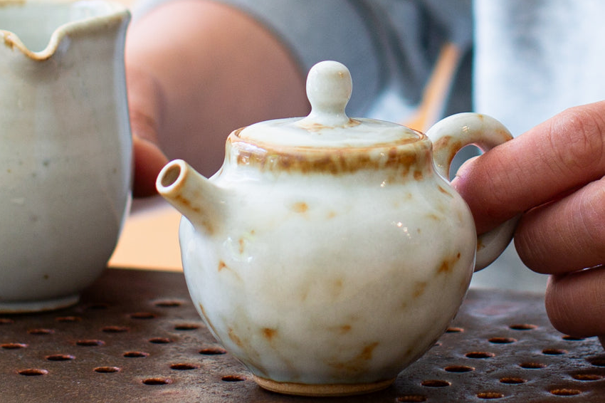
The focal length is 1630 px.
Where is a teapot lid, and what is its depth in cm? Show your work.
Pixel: (327, 119)
Edges: (238, 132), (417, 130)
Size in pixels = √((417 − 238)² + (132 − 130)²) = 179 px
Actual size ≈ 5.7 cm
Depth = focal length × actual size / size in pixels = 1630 × 5.7 / 179 = 51.9 cm
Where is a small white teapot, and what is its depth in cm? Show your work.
Pixel: (332, 241)
Edges: (198, 311), (509, 136)
Size in pixels = √((509 − 198)² + (311 − 136)²) = 357 px
Actual size ≈ 11.1 cm
Depth = focal length × actual size / size in pixels = 1630 × 11.1 / 357 = 50.7 cm
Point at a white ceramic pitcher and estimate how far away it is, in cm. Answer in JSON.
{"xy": [3, 147], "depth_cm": 59.3}
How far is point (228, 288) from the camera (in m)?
0.509
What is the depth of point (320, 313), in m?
0.499
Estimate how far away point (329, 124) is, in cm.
51.9
